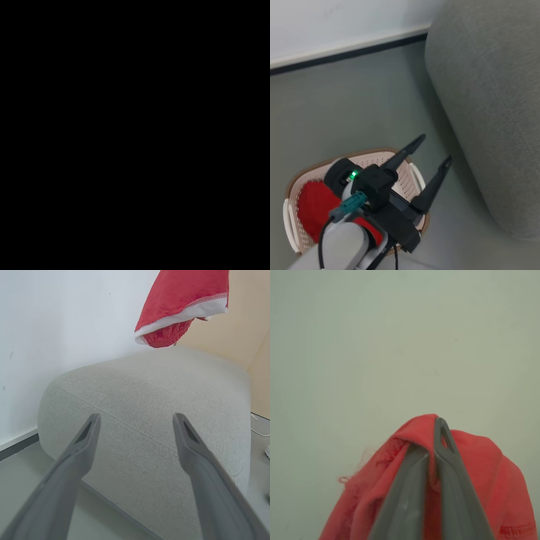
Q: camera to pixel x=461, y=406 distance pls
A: 514 millimeters
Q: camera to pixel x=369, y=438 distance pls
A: 491 millimeters
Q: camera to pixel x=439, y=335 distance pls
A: 476 millimeters
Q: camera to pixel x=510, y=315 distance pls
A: 488 millimeters
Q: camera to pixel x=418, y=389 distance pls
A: 492 millimeters
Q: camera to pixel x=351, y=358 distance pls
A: 459 millimeters
